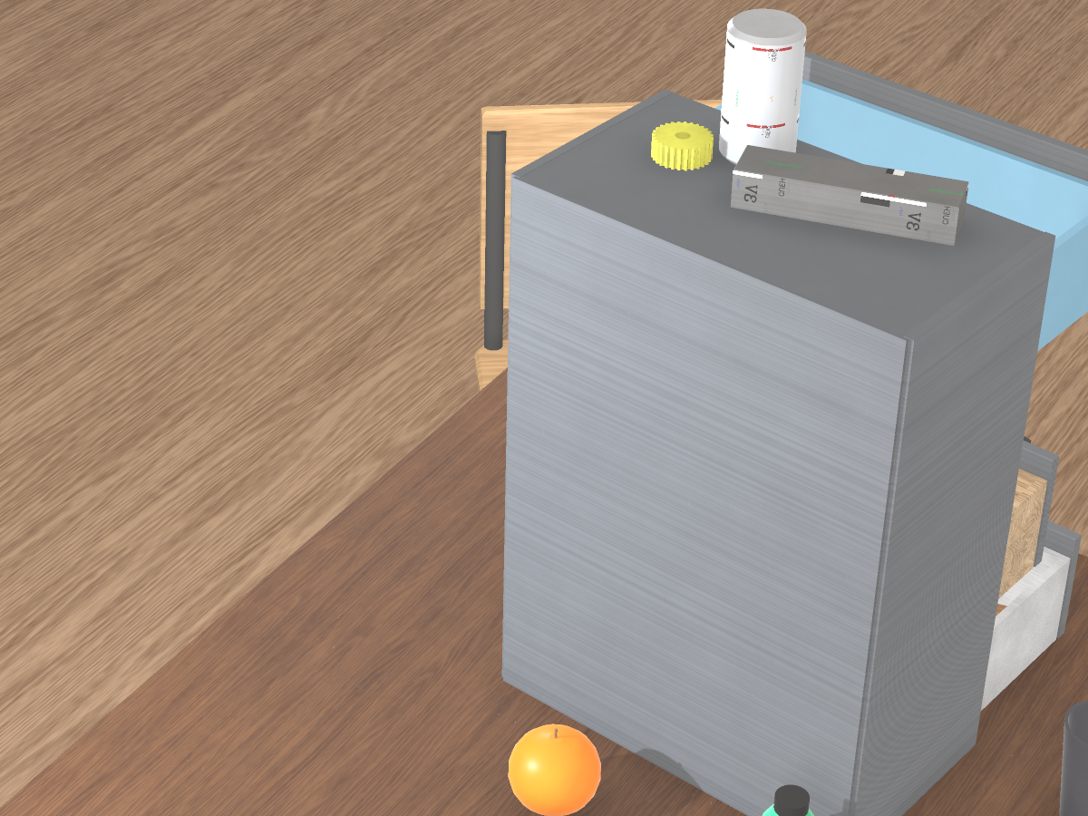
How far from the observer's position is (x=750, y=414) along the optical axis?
2.028 metres

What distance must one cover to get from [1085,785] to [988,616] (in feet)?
0.558

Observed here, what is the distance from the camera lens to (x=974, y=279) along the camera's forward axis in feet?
6.451

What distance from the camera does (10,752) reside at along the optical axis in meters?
3.626

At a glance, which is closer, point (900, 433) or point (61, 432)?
point (900, 433)

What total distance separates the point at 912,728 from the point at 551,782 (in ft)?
1.054

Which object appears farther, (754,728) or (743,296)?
(754,728)

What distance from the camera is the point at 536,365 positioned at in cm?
217.1

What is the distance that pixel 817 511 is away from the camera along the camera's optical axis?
2025 mm

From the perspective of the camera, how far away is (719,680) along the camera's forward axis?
7.186 ft

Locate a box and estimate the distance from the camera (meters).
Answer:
(850, 195), 2.014 meters

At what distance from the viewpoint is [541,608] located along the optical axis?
2.308 meters

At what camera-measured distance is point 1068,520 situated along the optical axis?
4.168 meters

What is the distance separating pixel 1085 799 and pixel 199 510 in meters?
2.206

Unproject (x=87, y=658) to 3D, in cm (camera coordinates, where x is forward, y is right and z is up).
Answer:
(380.7, -69.9, -38.4)

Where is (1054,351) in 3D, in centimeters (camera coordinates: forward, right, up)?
(461.4, 94.7, 10.5)

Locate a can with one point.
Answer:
(762, 82)

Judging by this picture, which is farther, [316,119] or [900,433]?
[316,119]

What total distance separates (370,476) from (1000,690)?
6.544 feet
